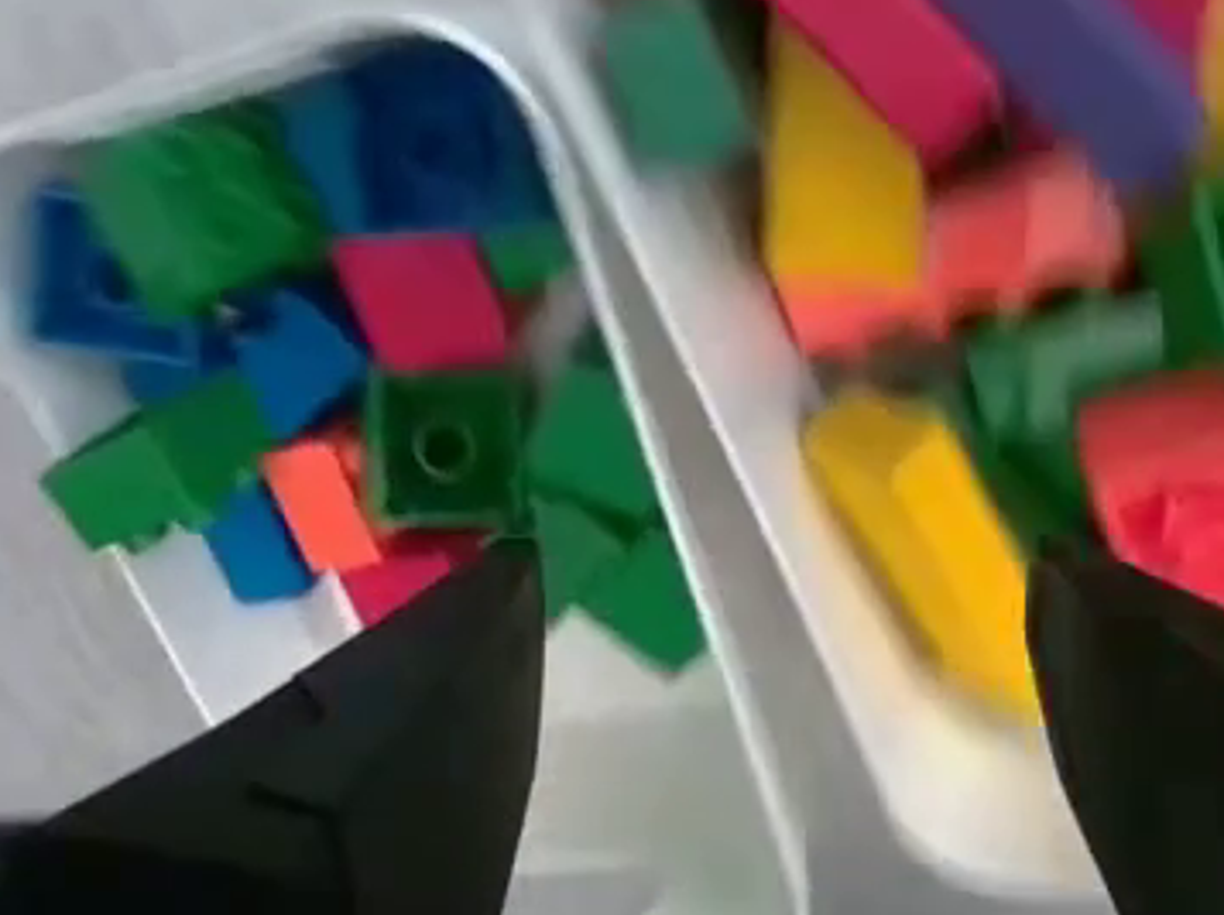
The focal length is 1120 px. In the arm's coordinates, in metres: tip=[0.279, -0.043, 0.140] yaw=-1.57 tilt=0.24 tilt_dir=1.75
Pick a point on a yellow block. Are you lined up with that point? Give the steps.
Yellow block: at (886, 457)
Spot straight below the gripper: (865, 293)
Offset right in the image: about 0.007 m
Offset up in the image: about -0.022 m
Image right, in the arm's axes = (cos(yaw), sin(yaw)) = (cos(-1.57), sin(-1.57)) = (0.001, -1.000)
Image up, in the arm's axes = (-sin(yaw), cos(yaw)) = (1.000, 0.001)
Move = offset right * image right + offset up * image up = 0.007 * (0.001, -1.000) + (-0.022) * (1.000, 0.001) = (-0.022, -0.007) m
Target = tip + move = (0.279, -0.043) + (-0.022, -0.007) = (0.257, -0.050) m
Distance to move = sqrt((-0.022)^2 + (-0.007)^2) = 0.023 m
Lined up (within 0.02 m)? 0.023 >= 0.02, so no
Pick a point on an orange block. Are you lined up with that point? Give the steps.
Orange block: at (1191, 443)
Spot straight below the gripper: (865, 293)
Offset right in the image: about 0.057 m
Offset up in the image: about -0.019 m
Image right, in the arm's axes = (cos(yaw), sin(yaw)) = (cos(-1.57), sin(-1.57)) = (0.001, -1.000)
Image up, in the arm's axes = (-sin(yaw), cos(yaw)) = (1.000, 0.001)
Move = offset right * image right + offset up * image up = 0.057 * (0.001, -1.000) + (-0.019) * (1.000, 0.001) = (-0.019, -0.057) m
Target = tip + move = (0.279, -0.043) + (-0.019, -0.057) = (0.260, -0.100) m
Distance to move = sqrt((-0.019)^2 + (-0.057)^2) = 0.060 m
Lined up (within 0.02 m)? 0.060 >= 0.02, so no
